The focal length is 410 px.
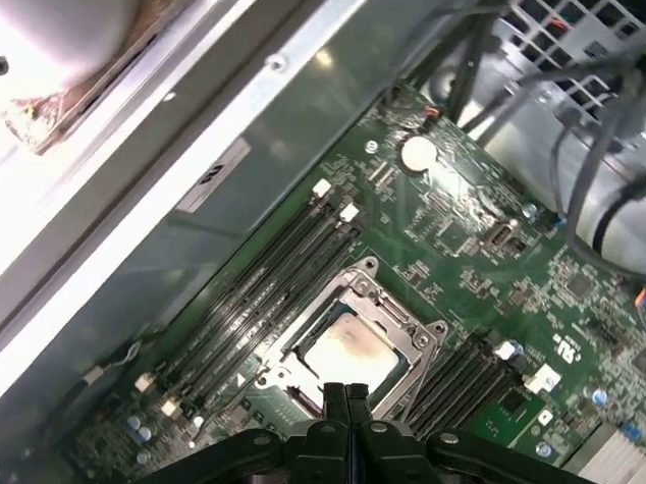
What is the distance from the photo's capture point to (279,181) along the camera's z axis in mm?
208

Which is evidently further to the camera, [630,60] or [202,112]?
[630,60]

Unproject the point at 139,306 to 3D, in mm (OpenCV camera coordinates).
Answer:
(-80, 28, 175)

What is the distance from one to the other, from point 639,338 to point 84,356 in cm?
29.5

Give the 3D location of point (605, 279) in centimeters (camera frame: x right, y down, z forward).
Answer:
(16.7, 2.2, 23.8)

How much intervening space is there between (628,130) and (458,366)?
14.4cm

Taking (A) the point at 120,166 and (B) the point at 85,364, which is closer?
(A) the point at 120,166

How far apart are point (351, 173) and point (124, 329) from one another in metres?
0.147

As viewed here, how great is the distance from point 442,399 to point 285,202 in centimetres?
14.7

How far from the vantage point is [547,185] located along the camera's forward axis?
0.832ft

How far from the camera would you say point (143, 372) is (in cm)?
23.7

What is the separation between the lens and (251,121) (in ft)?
0.305

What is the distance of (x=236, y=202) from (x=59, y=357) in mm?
87

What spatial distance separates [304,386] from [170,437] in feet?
0.285

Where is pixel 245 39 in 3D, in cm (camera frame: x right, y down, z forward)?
(-1.8, -4.6, 9.2)

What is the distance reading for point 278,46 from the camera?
0.304 feet

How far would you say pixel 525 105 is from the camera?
0.839 ft

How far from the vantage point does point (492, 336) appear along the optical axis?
0.220 metres

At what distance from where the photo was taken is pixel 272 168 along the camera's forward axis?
179 millimetres

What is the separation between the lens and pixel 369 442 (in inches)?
4.11

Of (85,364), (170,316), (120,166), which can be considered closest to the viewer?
(120,166)

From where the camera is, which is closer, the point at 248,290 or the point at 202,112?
the point at 202,112

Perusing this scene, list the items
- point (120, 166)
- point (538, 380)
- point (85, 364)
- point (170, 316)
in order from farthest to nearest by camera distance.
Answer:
point (170, 316), point (538, 380), point (85, 364), point (120, 166)
